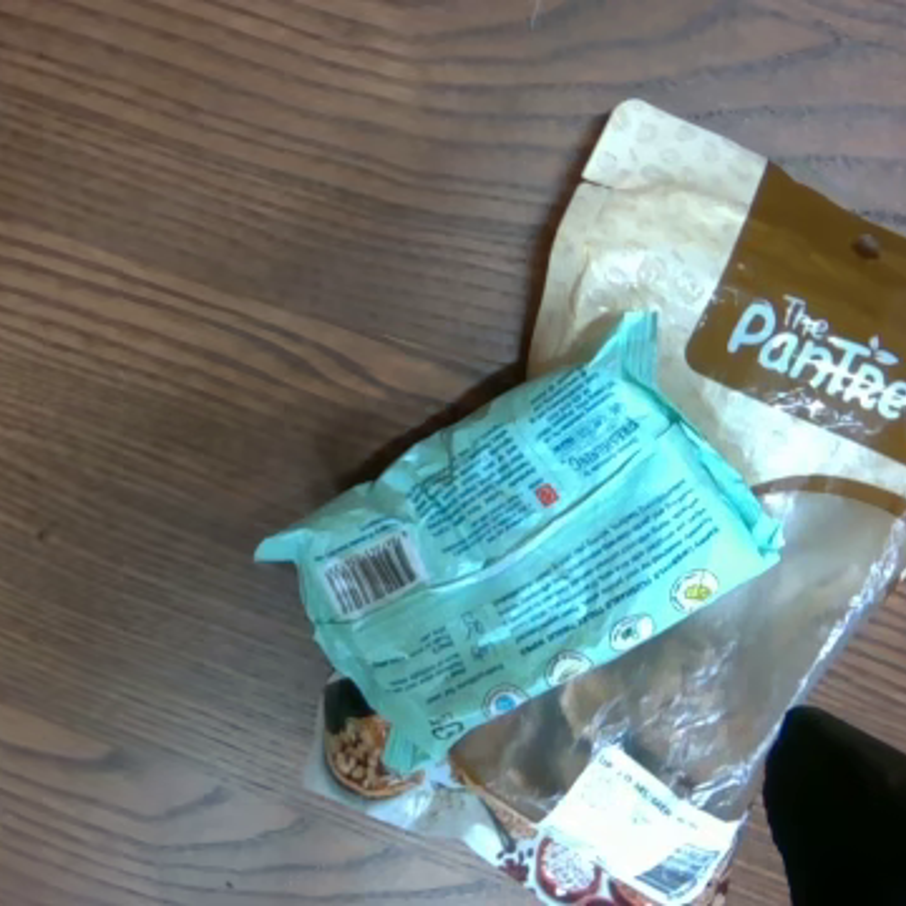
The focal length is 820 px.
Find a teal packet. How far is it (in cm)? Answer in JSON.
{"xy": [557, 527], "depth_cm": 21.4}
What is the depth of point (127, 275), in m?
0.261
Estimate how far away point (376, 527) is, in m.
0.226
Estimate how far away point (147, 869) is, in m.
0.291
